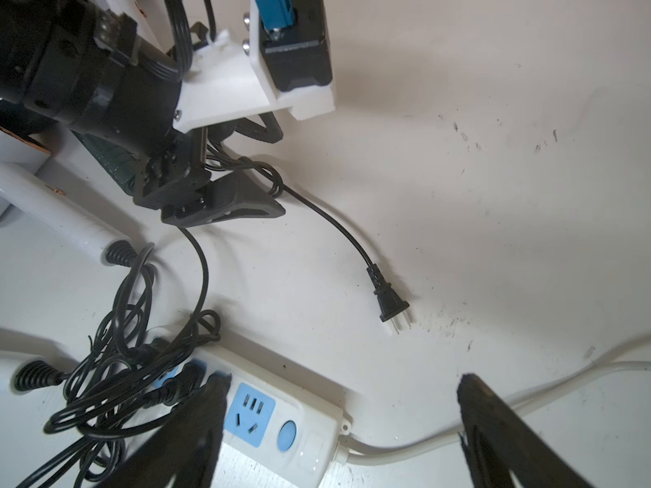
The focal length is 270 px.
- Range to the surface at (398, 143) in centimeters?
- About 29 cm.
- Give the range difference of the surface at (19, 401) relative to the surface at (400, 418). Answer in centimeters.
- Looks like 5 cm.
- what depth is the surface at (594, 212) at
Answer in centimeters.
- Approximately 25 cm.
- Which of the surface at (496, 139) or the surface at (30, 236) is the shorter distance from the camera?
- The closer one is the surface at (496, 139).
- How far is the surface at (523, 85) from where the picture was taken in centimeters?
- Depth: 29 cm.
- Kindly provide the distance between the surface at (523, 85) and the surface at (30, 236). Answer in centimeters.
- roughly 58 cm
